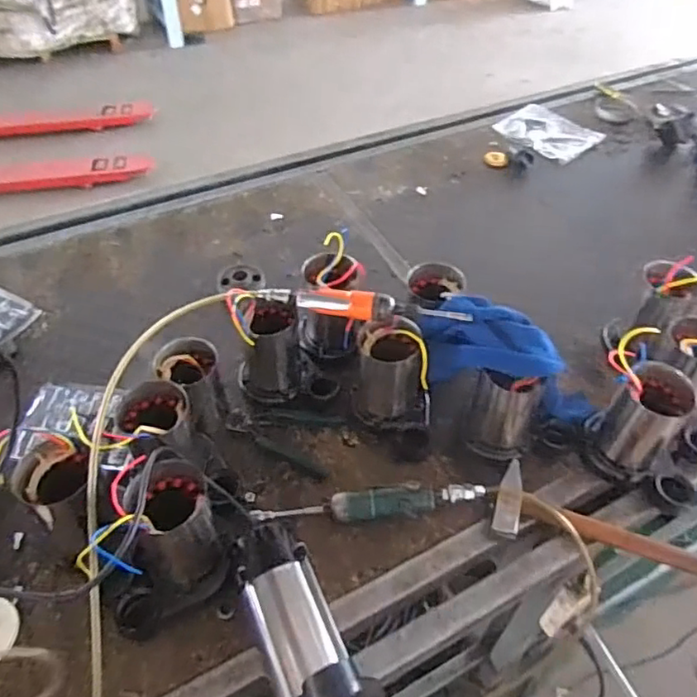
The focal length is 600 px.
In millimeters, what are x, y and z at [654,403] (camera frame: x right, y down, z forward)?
(427, 75, 839)

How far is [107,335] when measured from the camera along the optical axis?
43.45 inches

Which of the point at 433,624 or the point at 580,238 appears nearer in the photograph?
the point at 433,624

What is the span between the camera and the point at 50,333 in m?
1.085

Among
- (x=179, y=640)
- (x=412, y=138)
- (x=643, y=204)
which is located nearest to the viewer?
(x=179, y=640)

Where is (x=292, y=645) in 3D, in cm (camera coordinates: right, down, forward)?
(-6.3, 33.1, 70.0)

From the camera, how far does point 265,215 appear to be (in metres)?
1.296

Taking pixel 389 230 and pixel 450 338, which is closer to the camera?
pixel 450 338

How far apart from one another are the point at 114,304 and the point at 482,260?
74.5 cm

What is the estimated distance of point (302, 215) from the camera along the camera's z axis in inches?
51.11

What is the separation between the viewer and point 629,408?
80.8 centimetres

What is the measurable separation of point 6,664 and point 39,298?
646mm

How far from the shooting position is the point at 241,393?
39.47 inches

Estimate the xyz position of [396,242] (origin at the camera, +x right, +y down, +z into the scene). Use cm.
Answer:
(10.2, -22.6, 126.2)

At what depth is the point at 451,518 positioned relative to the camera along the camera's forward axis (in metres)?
0.861

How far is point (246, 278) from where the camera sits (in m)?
1.148

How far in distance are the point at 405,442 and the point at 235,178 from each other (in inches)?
33.23

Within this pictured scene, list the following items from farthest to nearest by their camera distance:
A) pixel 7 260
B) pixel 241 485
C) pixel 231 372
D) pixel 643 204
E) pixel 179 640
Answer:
pixel 643 204, pixel 7 260, pixel 231 372, pixel 241 485, pixel 179 640

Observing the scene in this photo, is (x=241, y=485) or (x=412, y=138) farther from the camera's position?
(x=412, y=138)

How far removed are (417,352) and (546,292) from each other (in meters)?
0.475

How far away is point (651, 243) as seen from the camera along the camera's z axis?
4.253ft

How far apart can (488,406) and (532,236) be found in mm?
607

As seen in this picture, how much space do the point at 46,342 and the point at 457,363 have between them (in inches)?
28.55
